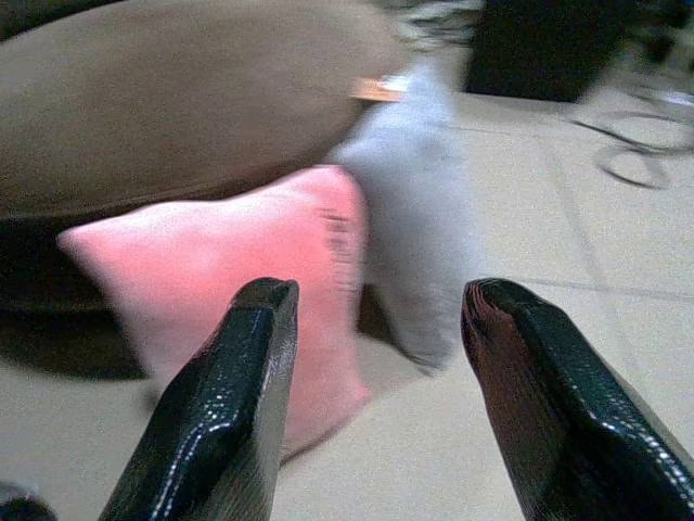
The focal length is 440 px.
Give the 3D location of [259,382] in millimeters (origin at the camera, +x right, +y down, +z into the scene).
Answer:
(-12, 18, 62)

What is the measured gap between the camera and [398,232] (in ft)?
1.693

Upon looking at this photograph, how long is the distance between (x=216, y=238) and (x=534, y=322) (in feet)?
1.137

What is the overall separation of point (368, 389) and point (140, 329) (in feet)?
1.194

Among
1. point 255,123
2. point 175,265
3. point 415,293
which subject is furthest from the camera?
point 415,293

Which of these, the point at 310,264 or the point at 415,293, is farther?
the point at 415,293

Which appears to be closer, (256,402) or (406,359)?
(256,402)

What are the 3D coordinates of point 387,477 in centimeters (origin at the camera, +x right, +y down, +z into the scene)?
(5.4, 28.0, 55.9)

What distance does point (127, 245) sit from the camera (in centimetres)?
36.1

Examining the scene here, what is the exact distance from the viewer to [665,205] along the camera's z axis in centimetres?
97.3

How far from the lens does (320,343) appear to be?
18.39 inches

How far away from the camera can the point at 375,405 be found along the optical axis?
624 millimetres

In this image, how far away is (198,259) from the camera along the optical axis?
1.235 feet

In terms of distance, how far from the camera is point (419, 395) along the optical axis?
636mm

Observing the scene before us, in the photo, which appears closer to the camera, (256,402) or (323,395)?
(256,402)

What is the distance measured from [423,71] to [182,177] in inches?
13.96

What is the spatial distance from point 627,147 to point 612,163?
11.0cm

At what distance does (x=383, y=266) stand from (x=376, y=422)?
0.222 m

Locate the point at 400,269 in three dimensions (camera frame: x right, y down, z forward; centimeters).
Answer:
(6.9, 1.7, 55.0)

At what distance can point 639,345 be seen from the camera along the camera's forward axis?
71.7cm

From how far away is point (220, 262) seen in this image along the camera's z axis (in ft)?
1.255

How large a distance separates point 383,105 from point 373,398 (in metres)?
0.398

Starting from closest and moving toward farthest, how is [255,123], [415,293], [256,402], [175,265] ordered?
[256,402]
[175,265]
[255,123]
[415,293]
